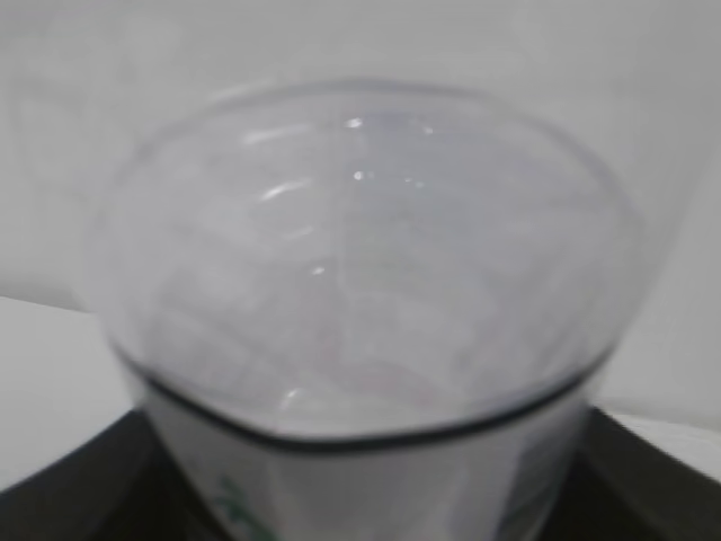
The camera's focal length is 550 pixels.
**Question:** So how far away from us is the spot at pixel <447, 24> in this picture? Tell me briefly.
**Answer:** 300 millimetres, roughly.

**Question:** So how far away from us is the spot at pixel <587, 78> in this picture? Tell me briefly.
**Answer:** 307 millimetres, roughly.

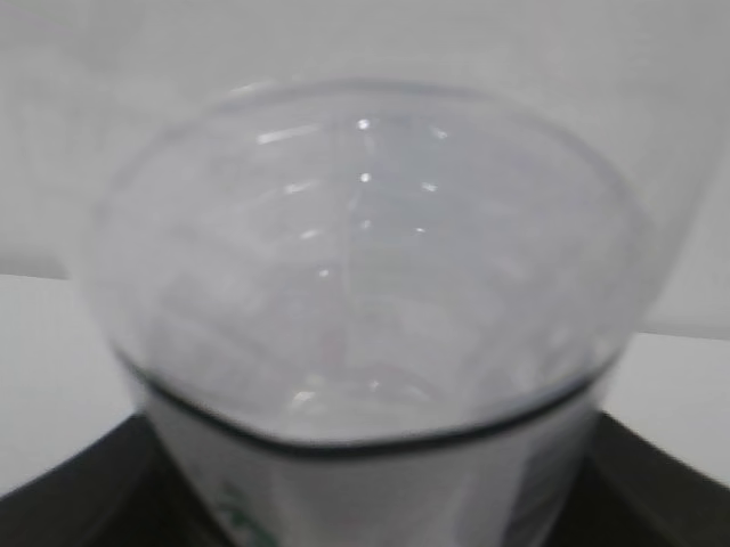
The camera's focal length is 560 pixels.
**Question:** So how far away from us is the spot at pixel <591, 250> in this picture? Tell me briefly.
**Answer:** 362 millimetres, roughly.

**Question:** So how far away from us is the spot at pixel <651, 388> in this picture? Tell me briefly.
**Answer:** 347 millimetres, roughly.

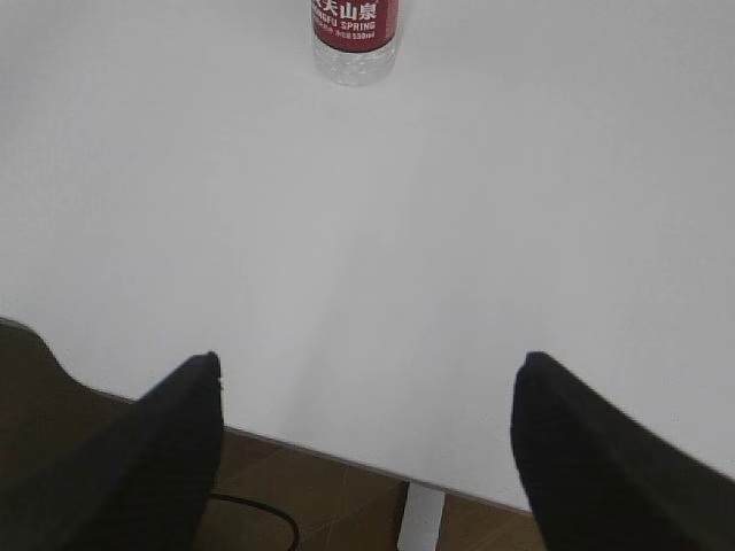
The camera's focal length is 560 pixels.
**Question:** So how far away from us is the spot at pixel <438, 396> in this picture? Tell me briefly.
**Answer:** 315 millimetres, roughly.

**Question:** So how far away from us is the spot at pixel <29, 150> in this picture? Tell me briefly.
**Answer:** 384 millimetres, roughly.

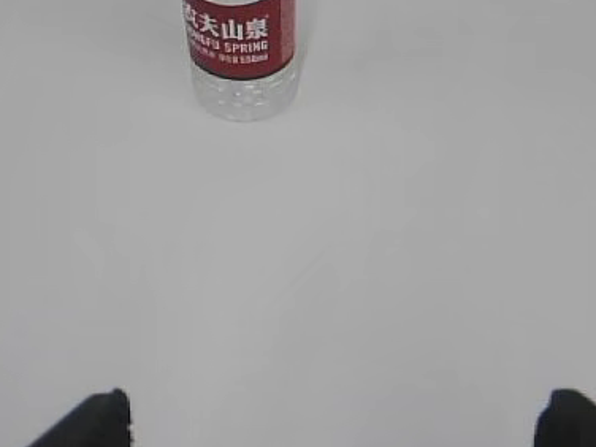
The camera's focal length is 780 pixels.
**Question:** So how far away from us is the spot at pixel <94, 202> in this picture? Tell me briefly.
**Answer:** 424 millimetres, roughly.

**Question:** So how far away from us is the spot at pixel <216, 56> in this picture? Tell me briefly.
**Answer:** 431 millimetres, roughly.

